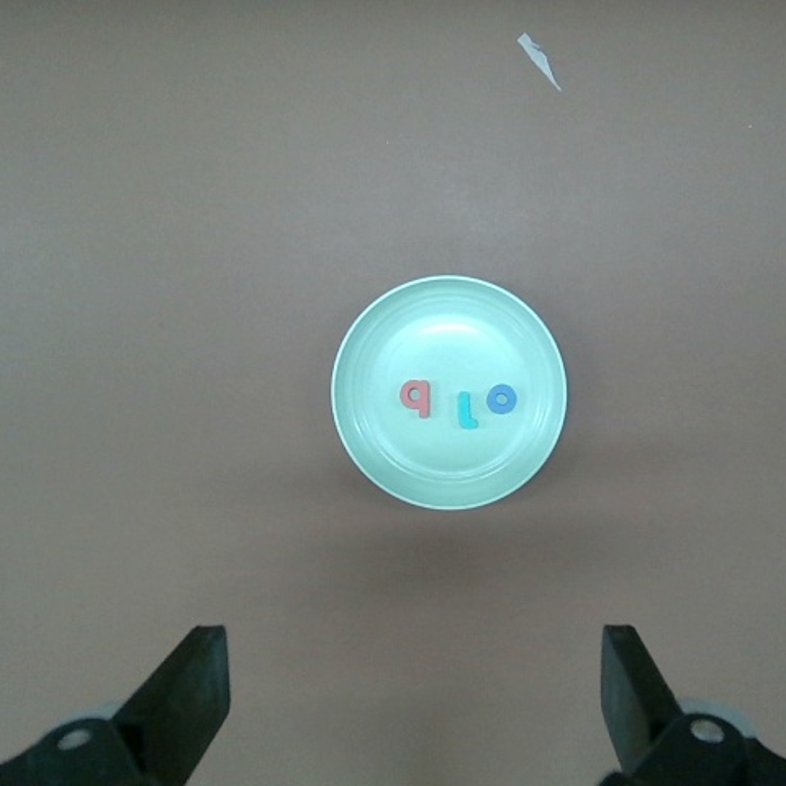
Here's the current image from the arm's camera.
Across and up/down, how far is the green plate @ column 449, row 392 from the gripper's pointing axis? Move 3 millimeters to the right and 35 millimeters up.
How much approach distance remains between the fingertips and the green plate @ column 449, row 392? 390 millimeters forward.
